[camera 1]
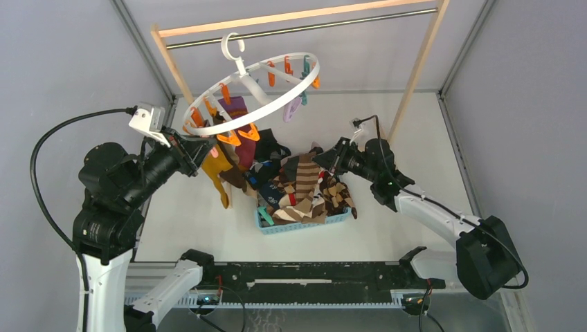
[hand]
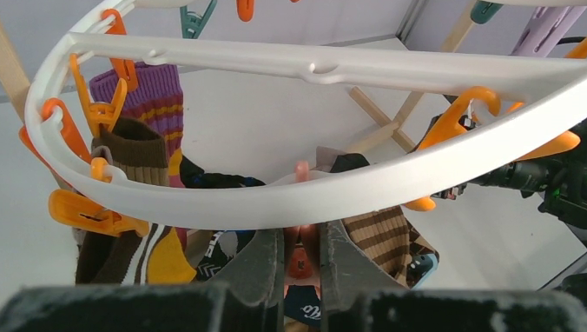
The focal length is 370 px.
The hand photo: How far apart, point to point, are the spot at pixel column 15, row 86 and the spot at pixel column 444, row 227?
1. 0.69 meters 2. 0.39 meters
1. 0.69 meters
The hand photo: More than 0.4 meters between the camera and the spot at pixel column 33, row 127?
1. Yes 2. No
2. No
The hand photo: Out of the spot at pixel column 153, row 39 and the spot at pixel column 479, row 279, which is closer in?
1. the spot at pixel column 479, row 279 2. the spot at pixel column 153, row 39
2. the spot at pixel column 153, row 39
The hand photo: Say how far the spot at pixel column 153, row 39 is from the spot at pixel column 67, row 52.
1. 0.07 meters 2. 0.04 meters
1. 0.07 meters
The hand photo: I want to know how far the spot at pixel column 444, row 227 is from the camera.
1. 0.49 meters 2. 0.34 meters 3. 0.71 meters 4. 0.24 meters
3. 0.71 meters
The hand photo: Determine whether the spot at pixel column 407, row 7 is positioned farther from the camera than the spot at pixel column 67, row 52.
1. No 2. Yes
2. Yes
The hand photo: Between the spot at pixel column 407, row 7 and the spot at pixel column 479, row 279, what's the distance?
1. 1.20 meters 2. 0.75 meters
2. 0.75 meters
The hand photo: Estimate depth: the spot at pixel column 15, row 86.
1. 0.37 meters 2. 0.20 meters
2. 0.20 meters
